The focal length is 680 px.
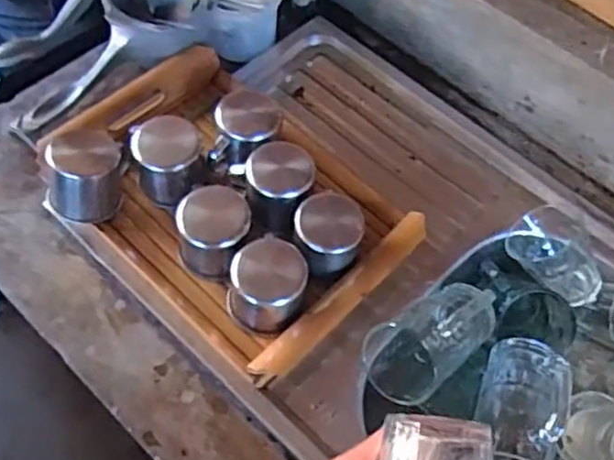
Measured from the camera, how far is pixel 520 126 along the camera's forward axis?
76.6 centimetres

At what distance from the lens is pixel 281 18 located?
84.3 cm

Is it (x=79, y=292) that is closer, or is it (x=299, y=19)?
(x=79, y=292)

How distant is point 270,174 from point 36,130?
26.3 centimetres

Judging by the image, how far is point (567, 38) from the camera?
2.223 ft

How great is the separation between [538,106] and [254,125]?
318 millimetres

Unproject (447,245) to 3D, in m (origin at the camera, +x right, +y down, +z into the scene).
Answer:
(0.144, 0.015, 0.689)

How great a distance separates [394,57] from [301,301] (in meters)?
0.36

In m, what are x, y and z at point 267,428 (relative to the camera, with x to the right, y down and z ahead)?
(-0.034, 0.172, 0.591)

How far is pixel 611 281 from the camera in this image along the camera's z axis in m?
0.69

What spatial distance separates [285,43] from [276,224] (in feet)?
0.89

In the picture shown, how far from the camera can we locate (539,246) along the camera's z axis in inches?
27.05

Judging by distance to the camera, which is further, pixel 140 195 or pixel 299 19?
pixel 299 19

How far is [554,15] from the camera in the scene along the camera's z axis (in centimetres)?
69.6

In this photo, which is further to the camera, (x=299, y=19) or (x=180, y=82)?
(x=299, y=19)

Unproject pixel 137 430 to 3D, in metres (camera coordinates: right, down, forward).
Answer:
(-0.144, 0.171, 0.586)

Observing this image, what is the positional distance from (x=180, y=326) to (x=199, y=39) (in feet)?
1.10

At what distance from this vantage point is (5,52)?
0.64 meters

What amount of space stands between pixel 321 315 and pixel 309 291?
2.9 cm

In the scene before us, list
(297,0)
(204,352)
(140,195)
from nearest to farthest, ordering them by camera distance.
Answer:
(204,352) < (140,195) < (297,0)

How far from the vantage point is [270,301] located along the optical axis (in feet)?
1.93

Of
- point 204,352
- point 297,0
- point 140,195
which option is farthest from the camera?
point 297,0

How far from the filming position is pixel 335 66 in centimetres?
81.1
